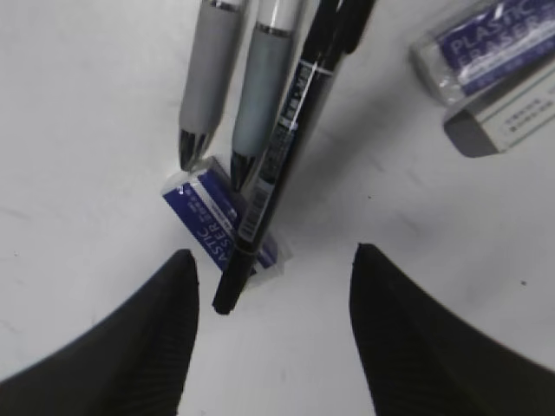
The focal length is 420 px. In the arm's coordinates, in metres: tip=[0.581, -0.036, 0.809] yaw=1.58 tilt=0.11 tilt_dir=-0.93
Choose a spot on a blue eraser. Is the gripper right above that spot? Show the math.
Blue eraser: pixel (222, 222)
Spot straight below the gripper: (282, 211)
Offset right in the image ≈ -0.020 m
Offset up in the image ≈ 0.001 m
Image right, in the arm's axes = (cos(yaw), sin(yaw)) = (cos(1.58), sin(1.58)) = (-0.009, 1.000)
Image up, in the arm's axes = (-sin(yaw), cos(yaw)) = (-1.000, -0.009)
Move = offset right × image right + offset up × image up = -0.020 × (-0.009, 1.000) + 0.001 × (-1.000, -0.009) = (-0.001, -0.020) m
Target = tip + move = (0.581, -0.036) + (-0.001, -0.020) = (0.580, -0.056) m
Length of the move = √((-0.001)² + (-0.020)²) = 0.02002 m
Lined up (within 0.02 m)? 0.02002 ≥ 0.02, so no
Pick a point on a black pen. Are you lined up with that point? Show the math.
Black pen: pixel (277, 165)
Spot straight below the gripper: (282, 211)
Offset right in the image ≈ -0.002 m
Offset up in the image ≈ 0.024 m
Image right, in the arm's axes = (cos(yaw), sin(yaw)) = (cos(1.58), sin(1.58)) = (-0.009, 1.000)
Image up, in the arm's axes = (-sin(yaw), cos(yaw)) = (-1.000, -0.009)
Move = offset right × image right + offset up × image up = -0.002 × (-0.009, 1.000) + 0.024 × (-1.000, -0.009) = (-0.024, -0.002) m
Target = tip + move = (0.581, -0.036) + (-0.024, -0.002) = (0.557, -0.038) m
Length of the move = √((-0.024)² + (-0.002)²) = 0.024 m
Lined up (within 0.02 m)? 0.024 ≥ 0.02, so no
